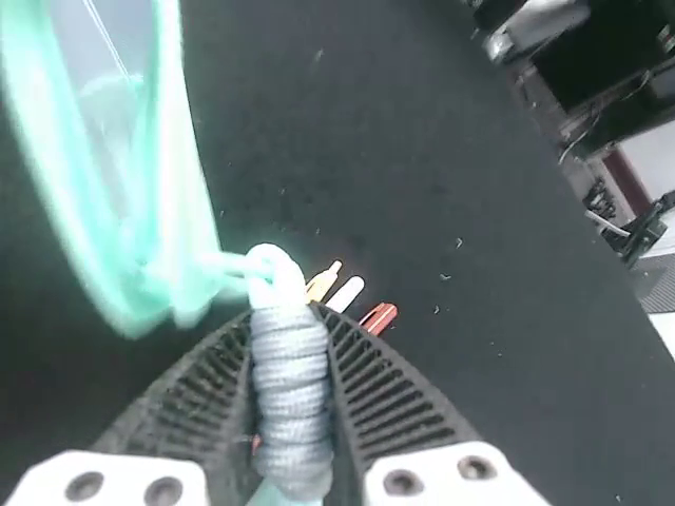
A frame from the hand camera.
So how much further back is point 645,228 than point 283,130, then in cm? Use a full sentence.
Along the depth axis, point 645,228 lies beyond point 283,130 by 142.2 centimeters.
In this picture, how far from the camera is point 339,240 in cm? Use a full sentence.
Judging by eye, point 339,240 is 35.3 centimeters from the camera.
please estimate depth for point 252,161
Measure in cm. Use a full sentence.
In camera coordinates, point 252,161 has a depth of 34.1 centimeters.
Report the depth value at point 310,158. Measure in cm. Use a full sentence.
Looking through the camera, point 310,158 is about 36.0 centimeters away.
If I drew a straight line from point 645,228 to point 283,130, how long would it be in cm? Use a full sentence.
The estimated distance from point 283,130 to point 645,228 is 186.1 centimeters.
